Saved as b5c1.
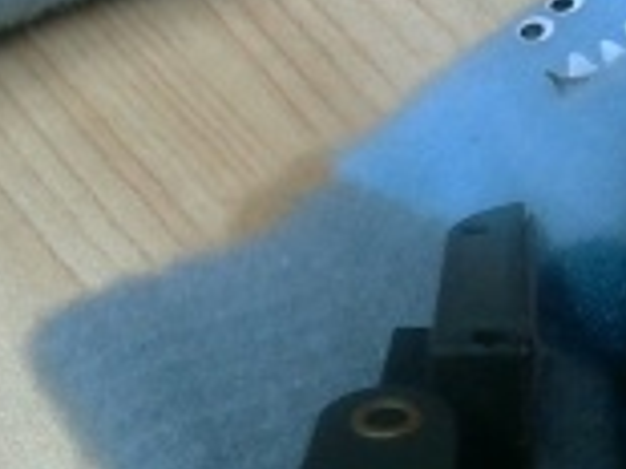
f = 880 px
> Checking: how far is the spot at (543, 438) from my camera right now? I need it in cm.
8.7 cm
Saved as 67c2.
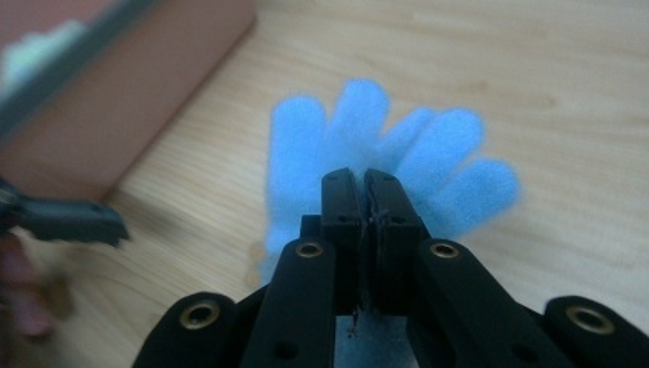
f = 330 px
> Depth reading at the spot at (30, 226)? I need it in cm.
15.4 cm
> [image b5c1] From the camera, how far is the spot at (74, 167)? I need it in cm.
13.7 cm
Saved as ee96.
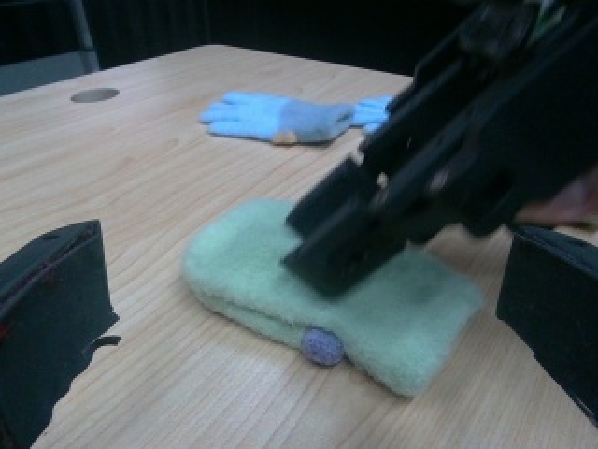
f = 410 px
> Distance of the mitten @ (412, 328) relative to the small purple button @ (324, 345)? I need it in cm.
3.1 cm
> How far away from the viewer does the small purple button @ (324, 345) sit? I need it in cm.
14.6 cm
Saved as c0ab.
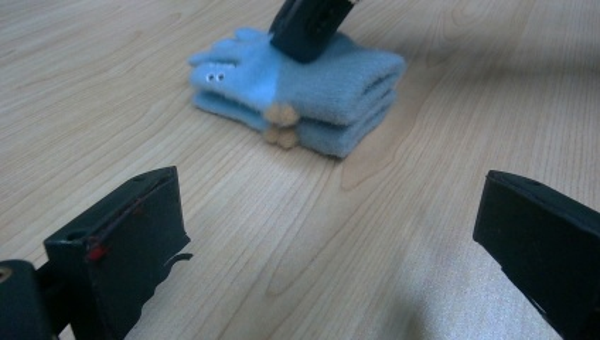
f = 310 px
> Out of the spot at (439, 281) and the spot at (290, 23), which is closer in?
the spot at (439, 281)
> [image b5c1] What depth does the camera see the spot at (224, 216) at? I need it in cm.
12.8 cm
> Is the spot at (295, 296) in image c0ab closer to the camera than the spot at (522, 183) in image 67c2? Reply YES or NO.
YES
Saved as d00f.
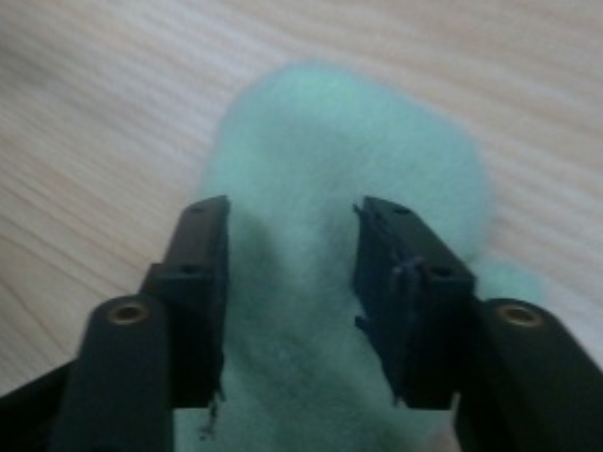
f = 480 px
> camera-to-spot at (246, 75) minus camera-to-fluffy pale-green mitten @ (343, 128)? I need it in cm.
4.9 cm
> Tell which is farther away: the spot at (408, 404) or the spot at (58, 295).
the spot at (58, 295)
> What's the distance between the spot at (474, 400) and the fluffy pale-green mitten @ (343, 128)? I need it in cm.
5.6 cm
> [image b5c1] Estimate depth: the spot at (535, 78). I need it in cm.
10.4 cm
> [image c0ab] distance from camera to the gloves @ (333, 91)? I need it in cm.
14.6 cm
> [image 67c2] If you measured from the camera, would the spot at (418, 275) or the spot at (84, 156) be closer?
the spot at (418, 275)
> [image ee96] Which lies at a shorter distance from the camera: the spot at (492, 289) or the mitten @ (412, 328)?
the mitten @ (412, 328)
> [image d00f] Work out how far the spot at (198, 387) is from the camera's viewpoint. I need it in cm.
7.4 cm
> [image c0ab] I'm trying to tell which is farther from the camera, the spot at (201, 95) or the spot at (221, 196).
the spot at (201, 95)
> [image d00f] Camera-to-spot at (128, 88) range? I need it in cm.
14.6 cm
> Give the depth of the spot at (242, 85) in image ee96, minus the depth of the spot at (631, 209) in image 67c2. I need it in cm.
27.3 cm
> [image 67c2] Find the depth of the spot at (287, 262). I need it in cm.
7.1 cm
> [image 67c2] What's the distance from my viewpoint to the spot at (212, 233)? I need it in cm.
20.1 cm
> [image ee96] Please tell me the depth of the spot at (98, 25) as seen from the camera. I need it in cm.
123.8 cm
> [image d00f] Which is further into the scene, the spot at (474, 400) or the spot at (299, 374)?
the spot at (299, 374)
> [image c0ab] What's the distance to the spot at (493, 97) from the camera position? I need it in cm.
19.3 cm
